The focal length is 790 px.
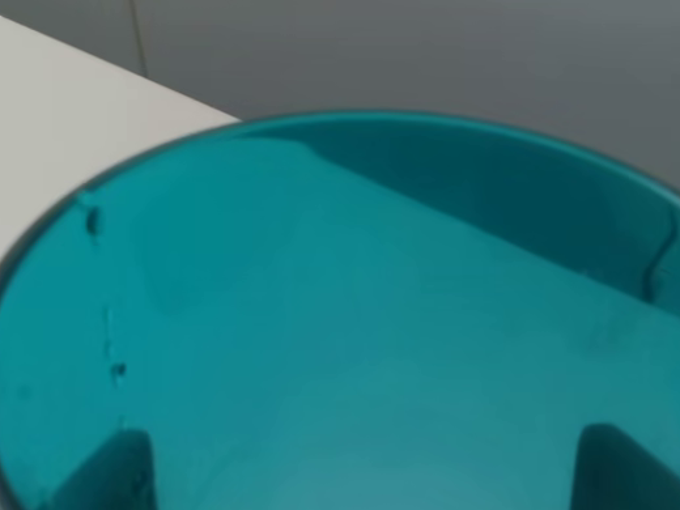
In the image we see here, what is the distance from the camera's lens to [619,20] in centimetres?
37.6

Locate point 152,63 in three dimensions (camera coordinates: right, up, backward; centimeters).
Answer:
(-13.4, 13.7, -57.3)

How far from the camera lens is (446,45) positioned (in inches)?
17.13

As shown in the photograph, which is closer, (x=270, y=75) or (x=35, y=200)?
(x=35, y=200)

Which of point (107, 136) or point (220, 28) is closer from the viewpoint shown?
point (107, 136)

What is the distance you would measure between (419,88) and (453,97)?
0.022 m

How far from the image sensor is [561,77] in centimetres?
41.1

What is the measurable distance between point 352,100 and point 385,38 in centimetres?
5.3

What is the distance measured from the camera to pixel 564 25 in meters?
0.392

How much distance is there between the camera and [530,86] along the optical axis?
42.4 centimetres

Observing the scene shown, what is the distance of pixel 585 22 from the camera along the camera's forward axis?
15.15 inches

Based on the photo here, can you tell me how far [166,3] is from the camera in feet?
1.714

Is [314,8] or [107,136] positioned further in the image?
[314,8]

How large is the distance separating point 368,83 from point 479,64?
76 millimetres

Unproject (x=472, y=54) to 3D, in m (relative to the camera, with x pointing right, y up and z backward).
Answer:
(0.072, 0.108, -0.430)

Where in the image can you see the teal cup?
(349, 365)

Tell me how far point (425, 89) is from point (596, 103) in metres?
0.099

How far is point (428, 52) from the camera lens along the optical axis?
1.460ft
